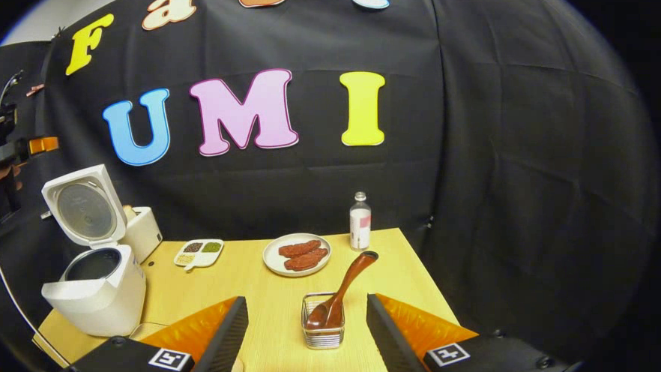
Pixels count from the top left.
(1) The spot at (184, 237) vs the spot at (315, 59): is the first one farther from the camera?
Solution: yes
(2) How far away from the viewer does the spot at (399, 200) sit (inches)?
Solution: roughly 36 inches
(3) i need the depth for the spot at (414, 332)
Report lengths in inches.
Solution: roughly 3 inches
